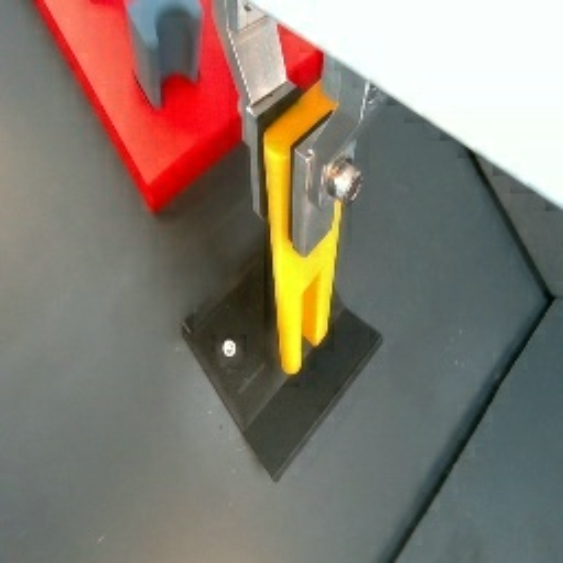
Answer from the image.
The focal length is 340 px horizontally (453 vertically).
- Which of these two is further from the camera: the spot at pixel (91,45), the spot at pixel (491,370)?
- That would be the spot at pixel (491,370).
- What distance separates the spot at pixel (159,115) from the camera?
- It's about 23.7 cm away.
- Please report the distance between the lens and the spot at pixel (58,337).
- Around 24.8 cm.
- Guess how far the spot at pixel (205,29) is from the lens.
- 25.4 cm, roughly.
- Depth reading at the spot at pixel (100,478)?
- Maybe 24.4 cm.
